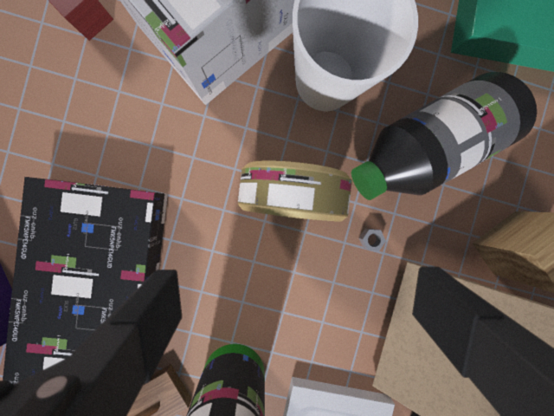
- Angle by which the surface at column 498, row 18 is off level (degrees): 0°
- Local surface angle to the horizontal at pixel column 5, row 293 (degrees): 90°
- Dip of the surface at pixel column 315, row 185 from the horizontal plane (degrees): 12°
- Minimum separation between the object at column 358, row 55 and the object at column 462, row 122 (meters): 0.034 metres
